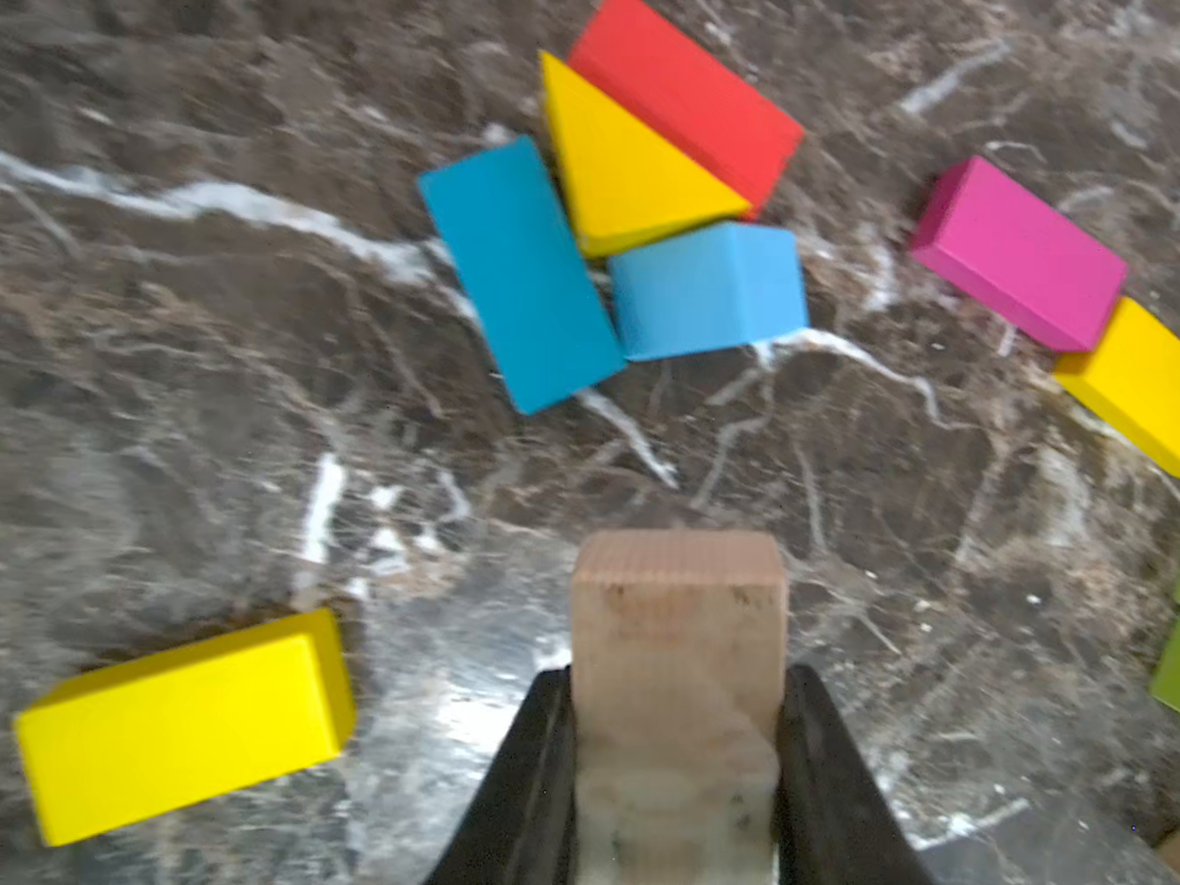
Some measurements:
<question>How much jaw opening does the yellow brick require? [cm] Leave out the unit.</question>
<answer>3.3</answer>
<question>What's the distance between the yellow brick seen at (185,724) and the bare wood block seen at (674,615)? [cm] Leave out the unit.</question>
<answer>13.2</answer>
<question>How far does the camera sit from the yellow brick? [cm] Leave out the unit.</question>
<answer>13.5</answer>
